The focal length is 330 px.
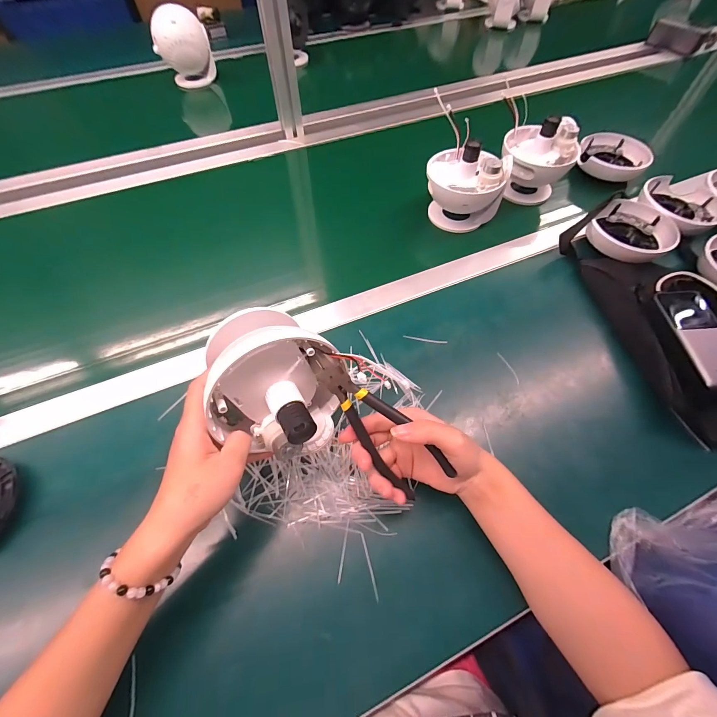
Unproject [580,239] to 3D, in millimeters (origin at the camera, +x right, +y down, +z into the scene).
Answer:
(347, -185, 511)

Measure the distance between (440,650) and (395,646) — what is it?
3.7 cm

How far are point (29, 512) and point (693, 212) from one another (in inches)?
37.85

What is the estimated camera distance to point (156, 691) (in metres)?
0.257

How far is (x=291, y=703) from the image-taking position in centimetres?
25.2

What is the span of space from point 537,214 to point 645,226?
0.173 m

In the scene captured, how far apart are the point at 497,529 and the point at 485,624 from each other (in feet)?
0.270

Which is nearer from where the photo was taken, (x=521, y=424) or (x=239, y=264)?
(x=521, y=424)

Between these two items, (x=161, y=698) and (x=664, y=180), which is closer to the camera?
(x=161, y=698)

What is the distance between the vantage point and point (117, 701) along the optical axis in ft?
0.814

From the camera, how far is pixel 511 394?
0.386 m

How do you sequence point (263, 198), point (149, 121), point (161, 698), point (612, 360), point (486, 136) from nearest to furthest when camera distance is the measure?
point (161, 698) < point (612, 360) < point (263, 198) < point (486, 136) < point (149, 121)

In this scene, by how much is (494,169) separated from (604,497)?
43.5cm

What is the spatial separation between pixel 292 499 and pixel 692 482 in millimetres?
412

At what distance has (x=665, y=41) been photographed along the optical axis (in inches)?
36.60

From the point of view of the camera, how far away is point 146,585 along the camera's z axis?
210 millimetres

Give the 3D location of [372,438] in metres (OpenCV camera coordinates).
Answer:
(0.012, 0.071, 0.294)

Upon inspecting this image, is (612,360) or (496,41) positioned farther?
(496,41)

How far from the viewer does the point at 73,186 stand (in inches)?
23.38

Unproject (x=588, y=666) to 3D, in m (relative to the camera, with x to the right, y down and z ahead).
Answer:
(0.176, 0.235, 0.250)

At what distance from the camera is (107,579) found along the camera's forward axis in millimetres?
202

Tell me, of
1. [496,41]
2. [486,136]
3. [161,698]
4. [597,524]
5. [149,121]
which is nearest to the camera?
[161,698]

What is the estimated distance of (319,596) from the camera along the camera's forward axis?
289 millimetres
